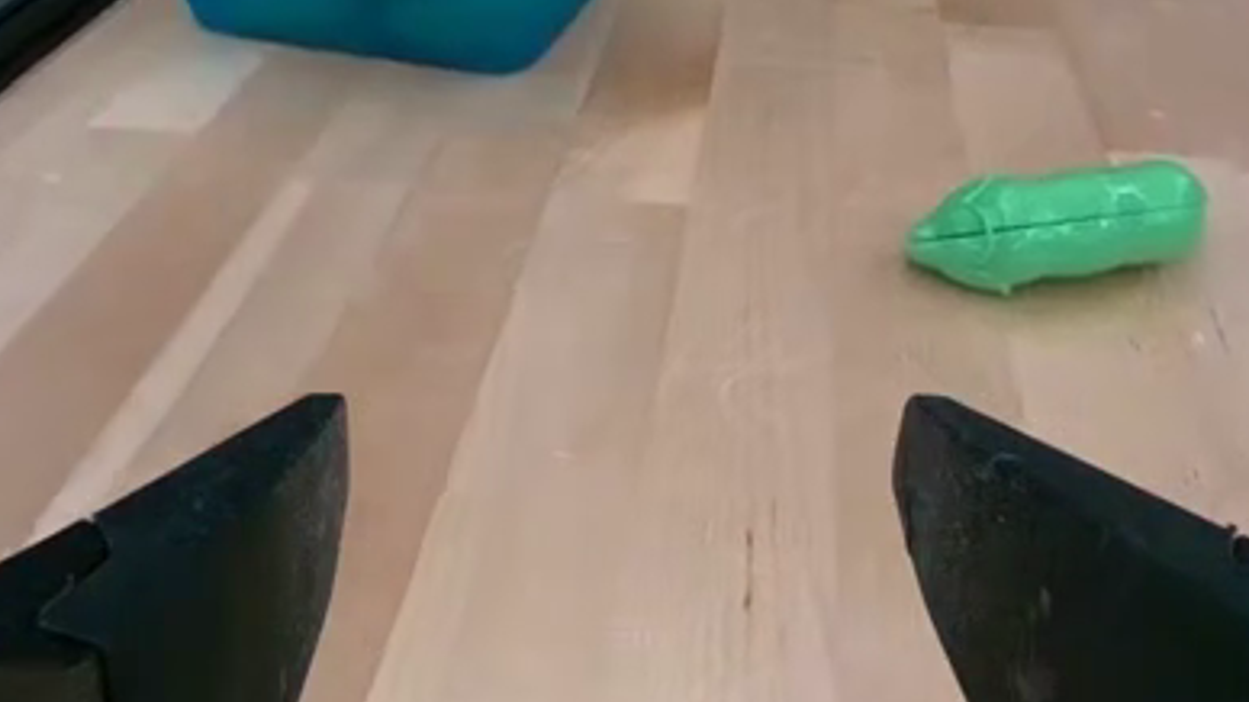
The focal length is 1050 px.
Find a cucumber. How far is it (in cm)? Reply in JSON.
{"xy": [1073, 223], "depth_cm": 29.2}
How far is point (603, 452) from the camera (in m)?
0.260
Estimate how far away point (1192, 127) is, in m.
0.374
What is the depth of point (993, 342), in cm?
28.7
